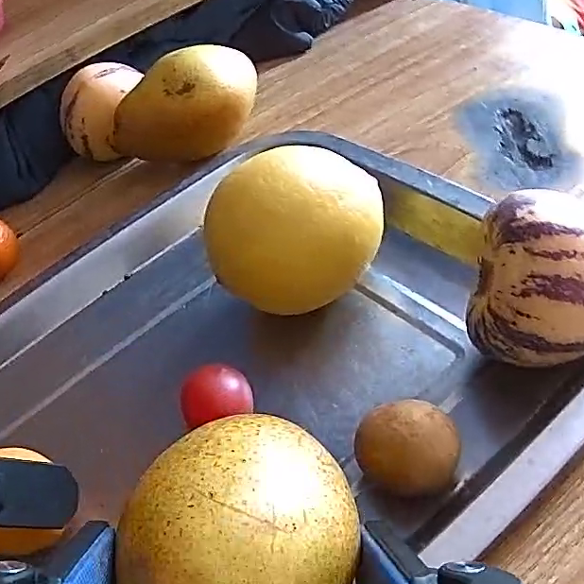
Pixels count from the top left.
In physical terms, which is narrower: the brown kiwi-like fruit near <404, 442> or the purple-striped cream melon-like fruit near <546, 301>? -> The brown kiwi-like fruit.
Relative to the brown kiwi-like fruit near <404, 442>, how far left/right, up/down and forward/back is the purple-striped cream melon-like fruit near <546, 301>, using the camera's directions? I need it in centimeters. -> 3.8 centimeters to the right, 3.7 centimeters up, 0.5 centimeters back.
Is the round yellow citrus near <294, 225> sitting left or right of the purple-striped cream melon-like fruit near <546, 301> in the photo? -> Left.
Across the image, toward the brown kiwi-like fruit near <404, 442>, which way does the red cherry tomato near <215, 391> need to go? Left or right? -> Right.
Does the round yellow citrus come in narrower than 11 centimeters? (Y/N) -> Y.
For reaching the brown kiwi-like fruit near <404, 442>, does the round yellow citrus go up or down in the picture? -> Down.
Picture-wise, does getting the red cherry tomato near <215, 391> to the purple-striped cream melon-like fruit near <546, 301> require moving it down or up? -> Up.
